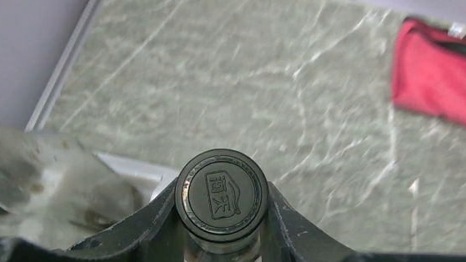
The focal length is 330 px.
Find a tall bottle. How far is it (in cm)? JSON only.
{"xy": [42, 175], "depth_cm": 21.5}
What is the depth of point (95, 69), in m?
0.47
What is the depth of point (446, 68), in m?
0.46
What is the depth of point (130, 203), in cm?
36.3
